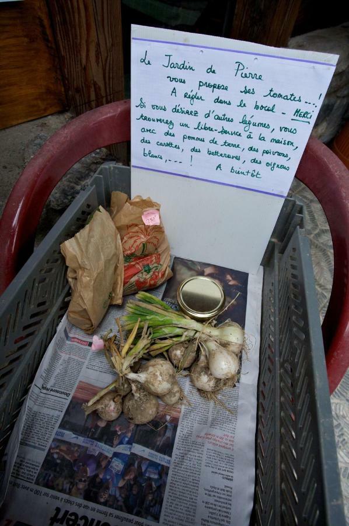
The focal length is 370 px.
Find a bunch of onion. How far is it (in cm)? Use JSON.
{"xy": [188, 331], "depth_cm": 56.8}
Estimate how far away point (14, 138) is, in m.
0.843
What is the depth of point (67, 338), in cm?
59.7
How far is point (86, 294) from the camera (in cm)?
53.6
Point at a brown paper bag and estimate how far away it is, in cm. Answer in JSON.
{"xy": [93, 270], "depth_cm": 52.9}
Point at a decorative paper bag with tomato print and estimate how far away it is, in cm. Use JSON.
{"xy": [140, 242], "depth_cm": 60.1}
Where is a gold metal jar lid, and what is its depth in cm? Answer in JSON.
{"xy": [201, 297], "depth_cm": 61.0}
